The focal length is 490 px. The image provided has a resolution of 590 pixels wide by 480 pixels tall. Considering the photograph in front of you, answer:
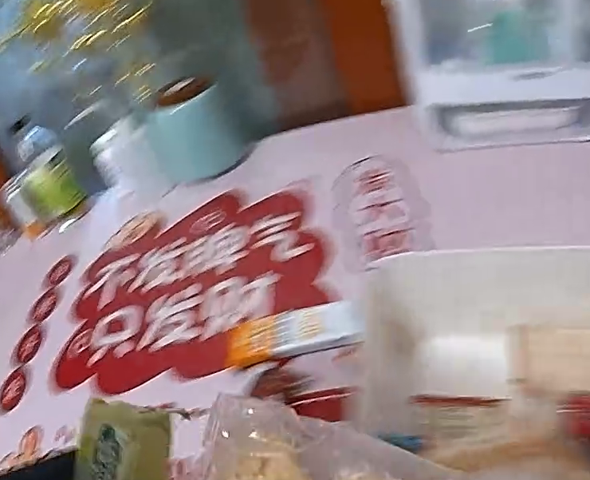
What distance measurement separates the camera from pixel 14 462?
40.1 cm

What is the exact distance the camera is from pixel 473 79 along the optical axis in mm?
494

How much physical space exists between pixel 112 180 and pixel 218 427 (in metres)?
0.699

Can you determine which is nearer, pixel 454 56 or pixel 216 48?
pixel 454 56

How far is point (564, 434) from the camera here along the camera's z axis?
234mm

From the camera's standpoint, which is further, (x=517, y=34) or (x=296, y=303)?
(x=517, y=34)

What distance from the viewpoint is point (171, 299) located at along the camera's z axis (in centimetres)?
50.8

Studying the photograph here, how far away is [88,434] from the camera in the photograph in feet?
0.508

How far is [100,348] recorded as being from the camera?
0.486 meters

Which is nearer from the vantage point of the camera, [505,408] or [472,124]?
[505,408]

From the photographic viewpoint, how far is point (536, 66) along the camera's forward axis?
0.475 m

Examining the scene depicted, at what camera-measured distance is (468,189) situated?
20.12 inches

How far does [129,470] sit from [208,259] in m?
0.407

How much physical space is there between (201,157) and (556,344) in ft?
1.678

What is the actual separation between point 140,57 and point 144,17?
6.8 cm

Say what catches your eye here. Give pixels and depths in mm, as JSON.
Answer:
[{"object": "white tray", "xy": [487, 280], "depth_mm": 321}, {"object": "mint-coloured canister", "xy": [192, 128], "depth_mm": 643}]

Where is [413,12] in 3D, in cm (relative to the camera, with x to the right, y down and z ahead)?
(11.8, -25.3, 47.7)

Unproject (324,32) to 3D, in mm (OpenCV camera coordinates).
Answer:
(37, -312, 680)
